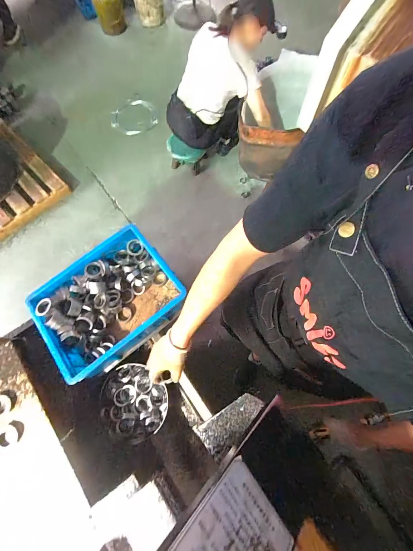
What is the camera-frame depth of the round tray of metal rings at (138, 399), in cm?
71.5
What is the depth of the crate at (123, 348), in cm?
70.5
